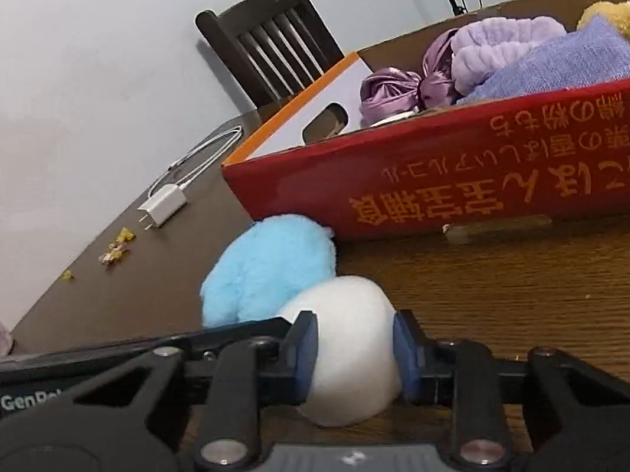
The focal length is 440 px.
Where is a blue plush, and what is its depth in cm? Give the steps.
Position in the image: (283, 256)
Endpoints: (202, 310), (327, 228)
Apparent size = sqrt((327 - 202)^2 + (310 - 228)^2) = 149 px
True size ≈ 8.2 cm
Depth = focal length * true size / apparent size = 440 * 8.2 / 149 = 24.2 cm
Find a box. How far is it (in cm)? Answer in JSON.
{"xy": [614, 147], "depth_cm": 15.7}
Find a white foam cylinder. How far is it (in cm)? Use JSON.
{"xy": [355, 381], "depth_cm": 14.3}
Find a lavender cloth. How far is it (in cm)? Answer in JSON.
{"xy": [588, 56], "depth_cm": 22.9}
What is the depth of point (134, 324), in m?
0.320
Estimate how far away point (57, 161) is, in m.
0.601
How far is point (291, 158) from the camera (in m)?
0.239
